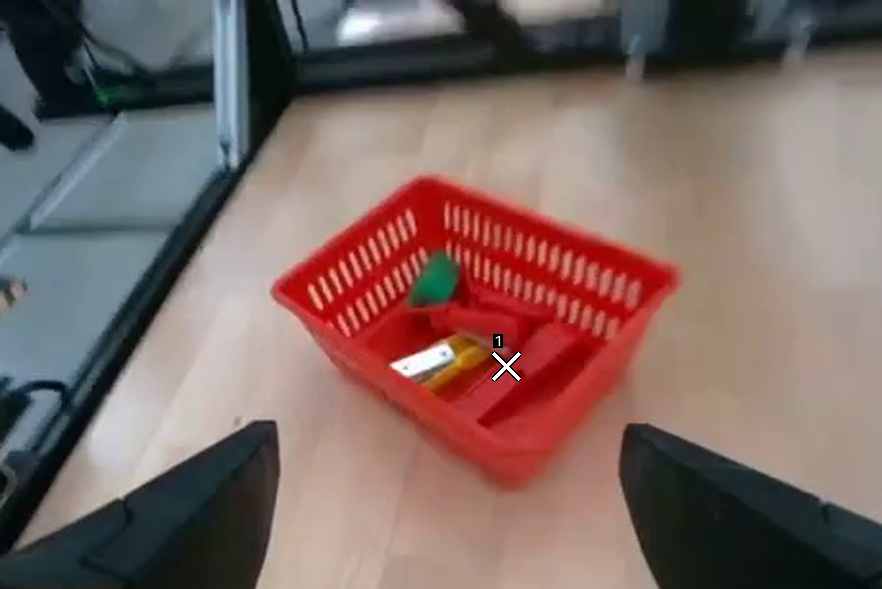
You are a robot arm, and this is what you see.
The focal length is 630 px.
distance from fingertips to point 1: 20.3cm.
